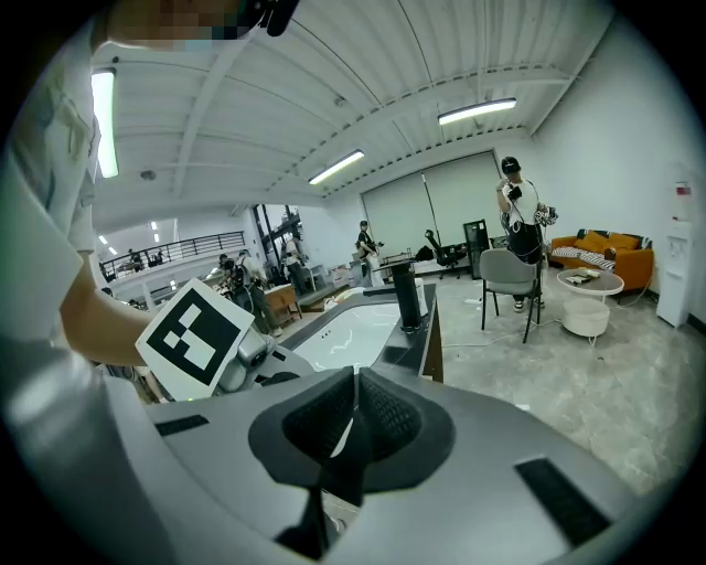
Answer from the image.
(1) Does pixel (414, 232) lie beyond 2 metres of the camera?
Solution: yes
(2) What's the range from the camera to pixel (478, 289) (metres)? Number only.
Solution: 2.35
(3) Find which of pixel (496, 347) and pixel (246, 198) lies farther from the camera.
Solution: pixel (246, 198)
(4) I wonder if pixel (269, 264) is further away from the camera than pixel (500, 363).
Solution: yes
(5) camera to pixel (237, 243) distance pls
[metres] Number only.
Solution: 4.33
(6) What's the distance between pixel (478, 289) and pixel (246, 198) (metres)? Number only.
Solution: 4.80
